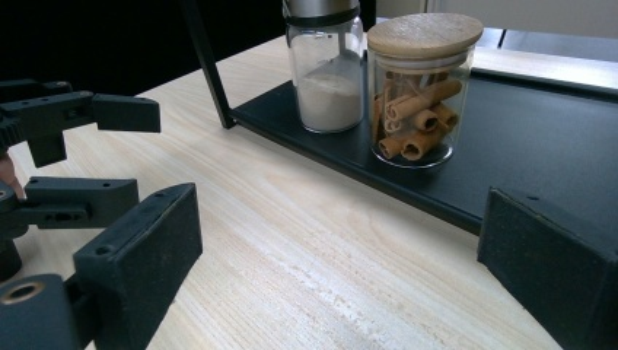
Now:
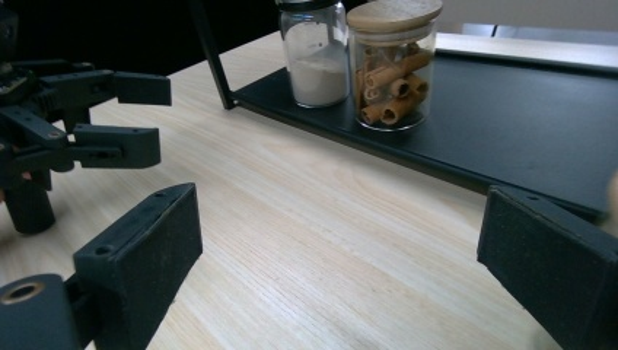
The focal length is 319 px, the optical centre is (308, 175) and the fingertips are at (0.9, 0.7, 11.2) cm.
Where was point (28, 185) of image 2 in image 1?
out of view
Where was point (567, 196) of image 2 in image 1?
out of view
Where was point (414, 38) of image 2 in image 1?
[448, 67]
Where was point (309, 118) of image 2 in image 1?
[319, 149]
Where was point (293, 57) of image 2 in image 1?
[301, 74]
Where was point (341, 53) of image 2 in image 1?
[356, 66]
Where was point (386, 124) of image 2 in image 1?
[408, 160]
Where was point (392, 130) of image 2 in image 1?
[414, 167]
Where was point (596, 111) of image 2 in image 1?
out of view
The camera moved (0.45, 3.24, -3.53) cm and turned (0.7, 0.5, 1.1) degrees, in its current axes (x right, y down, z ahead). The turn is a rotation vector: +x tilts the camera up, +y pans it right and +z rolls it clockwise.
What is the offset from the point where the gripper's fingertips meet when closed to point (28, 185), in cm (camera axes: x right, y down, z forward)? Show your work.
In image 1: out of view, so can't triangulate
Depth ≈ 21.8 cm
Right of the camera ≈ -19.4 cm
Down from the camera ≈ 0.7 cm
From the fingertips = (right, down, depth) − fingertips = (-19.4, 0.7, 21.8) − (0.9, 0.7, 11.2) = (-20.3, 0.0, 10.6) cm
Between the fingers? no
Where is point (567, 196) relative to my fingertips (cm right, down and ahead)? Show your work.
In image 1: out of view, so can't triangulate
Depth ≈ 18.0 cm
Right of the camera ≈ 14.8 cm
Down from the camera ≈ 1.2 cm
From the fingertips = (right, down, depth) − fingertips = (14.8, 1.2, 18.0) − (0.9, 0.7, 11.2) = (13.9, 0.5, 6.8) cm
Between the fingers? no
